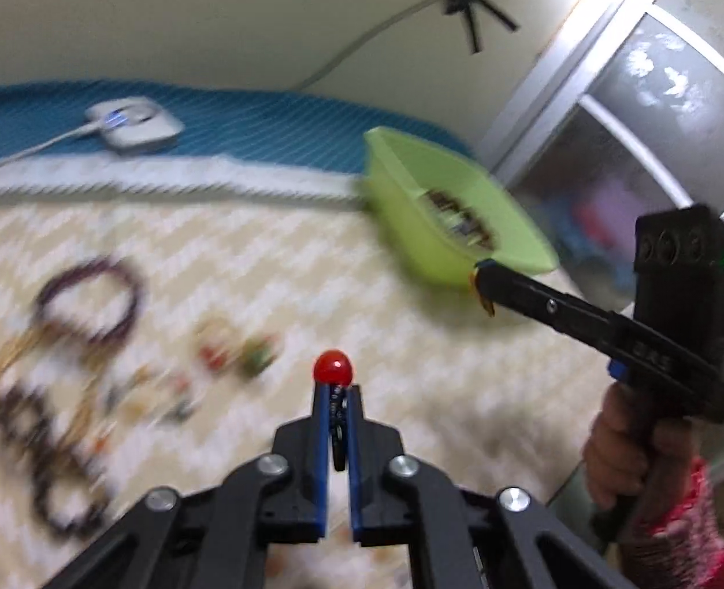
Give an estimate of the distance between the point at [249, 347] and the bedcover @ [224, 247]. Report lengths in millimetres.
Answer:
Taking depth into account, the point at [249, 347] and the bedcover @ [224, 247] are 66 mm apart.
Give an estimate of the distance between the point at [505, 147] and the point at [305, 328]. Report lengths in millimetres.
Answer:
Taking depth into account, the point at [505, 147] and the point at [305, 328] are 608 mm apart.
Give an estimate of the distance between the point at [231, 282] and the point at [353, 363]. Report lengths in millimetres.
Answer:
Taking depth into account, the point at [231, 282] and the point at [353, 363] are 78 mm apart.
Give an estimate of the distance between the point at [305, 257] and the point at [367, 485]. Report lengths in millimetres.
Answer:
Taking depth into account, the point at [305, 257] and the point at [367, 485] are 167 mm apart.
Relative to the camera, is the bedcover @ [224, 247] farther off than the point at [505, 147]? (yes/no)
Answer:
No.
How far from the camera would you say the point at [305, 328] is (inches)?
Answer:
The point at [305, 328] appears at a camera distance of 7.3 in.
